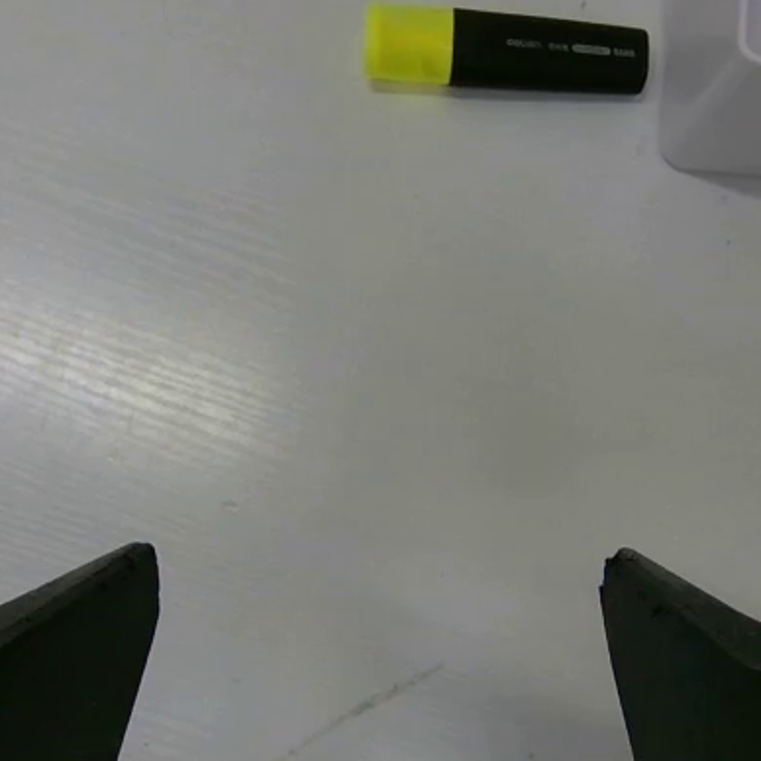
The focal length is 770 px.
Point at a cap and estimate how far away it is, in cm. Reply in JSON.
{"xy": [405, 38], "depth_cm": 27.4}
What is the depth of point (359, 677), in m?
0.28
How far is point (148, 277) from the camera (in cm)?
28.2
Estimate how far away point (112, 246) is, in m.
0.28
